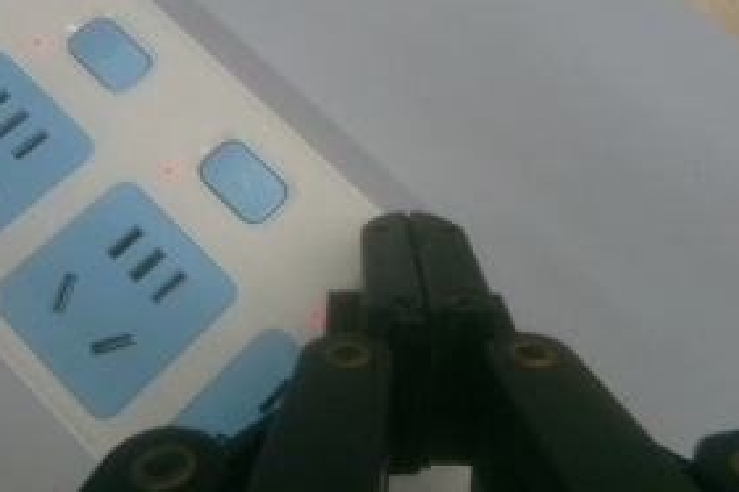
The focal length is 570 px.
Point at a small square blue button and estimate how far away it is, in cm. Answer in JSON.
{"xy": [103, 46], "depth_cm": 12.4}
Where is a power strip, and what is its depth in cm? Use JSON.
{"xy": [122, 217], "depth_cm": 11.3}
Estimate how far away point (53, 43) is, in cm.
12.4
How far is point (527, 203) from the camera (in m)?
0.153
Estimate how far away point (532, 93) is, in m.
0.162
